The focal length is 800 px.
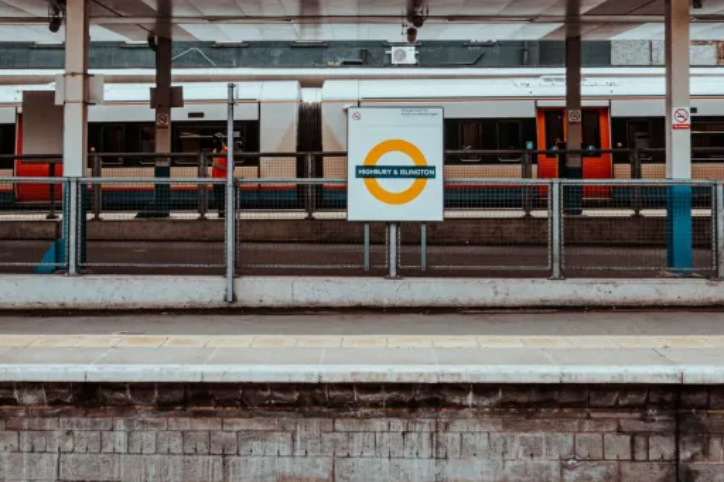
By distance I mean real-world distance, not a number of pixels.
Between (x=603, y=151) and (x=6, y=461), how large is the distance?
10.5 m

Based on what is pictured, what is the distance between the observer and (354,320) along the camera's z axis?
873 centimetres

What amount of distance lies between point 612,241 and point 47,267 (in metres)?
7.02

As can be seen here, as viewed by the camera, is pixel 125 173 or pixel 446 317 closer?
pixel 446 317

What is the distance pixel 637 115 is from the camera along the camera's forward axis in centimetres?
1768

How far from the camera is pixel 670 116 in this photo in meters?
10.4

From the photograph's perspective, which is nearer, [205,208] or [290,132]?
[205,208]

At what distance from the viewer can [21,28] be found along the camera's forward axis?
604 inches

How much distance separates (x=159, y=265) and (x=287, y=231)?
3.90 meters

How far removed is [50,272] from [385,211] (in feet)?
13.9

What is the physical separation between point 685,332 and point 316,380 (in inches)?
153

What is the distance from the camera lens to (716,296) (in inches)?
363

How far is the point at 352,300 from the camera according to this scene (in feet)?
30.9

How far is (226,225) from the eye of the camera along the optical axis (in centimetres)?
924

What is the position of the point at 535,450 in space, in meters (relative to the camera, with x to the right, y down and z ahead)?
(1.34, 1.61, 6.26)

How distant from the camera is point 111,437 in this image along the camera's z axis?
6.42 m

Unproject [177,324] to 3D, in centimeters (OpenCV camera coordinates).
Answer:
(-195, 87, 860)

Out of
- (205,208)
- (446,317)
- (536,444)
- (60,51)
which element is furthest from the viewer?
(60,51)

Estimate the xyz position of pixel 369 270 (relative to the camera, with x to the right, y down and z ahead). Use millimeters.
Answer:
(103, 355, 9887)

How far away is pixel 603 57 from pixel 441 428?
2903 cm

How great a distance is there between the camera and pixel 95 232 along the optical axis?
45.3 feet

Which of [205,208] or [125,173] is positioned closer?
[205,208]

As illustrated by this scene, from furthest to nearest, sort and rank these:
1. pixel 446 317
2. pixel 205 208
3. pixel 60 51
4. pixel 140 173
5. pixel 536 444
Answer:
pixel 60 51 → pixel 140 173 → pixel 205 208 → pixel 446 317 → pixel 536 444
